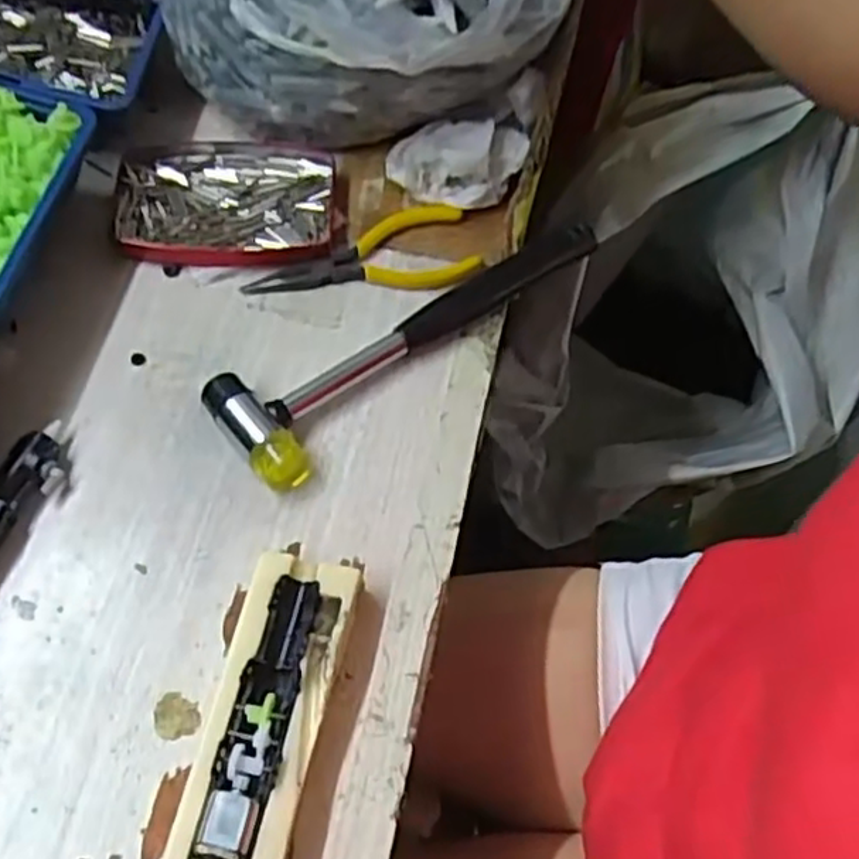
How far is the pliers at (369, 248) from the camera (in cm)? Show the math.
Edge pixels: (267, 274), (483, 268)
Real span across the line of sight: about 11.8 cm
Span in the image = sqrt((483 - 267)^2 + (274 - 268)^2) = 216 px
Focal length: about 870 px
Depth = focal length * real span / span in the image = 870 * 11.8 / 216 = 47.5 cm
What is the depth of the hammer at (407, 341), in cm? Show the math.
Edge pixels: (207, 413), (595, 248)
Real span across the line of sight: about 21.9 cm
Span in the image = sqrt((595 - 207)^2 + (413 - 248)^2) = 422 px
Depth = focal length * real span / span in the image = 870 * 21.9 / 422 = 45.1 cm
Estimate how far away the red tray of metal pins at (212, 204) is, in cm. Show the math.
Edge pixels: (113, 204), (337, 204)
Real span across the line of sight: about 12.7 cm
Span in the image = 337 - 113 = 224 px
Depth = focal length * real span / span in the image = 870 * 12.7 / 224 = 49.3 cm
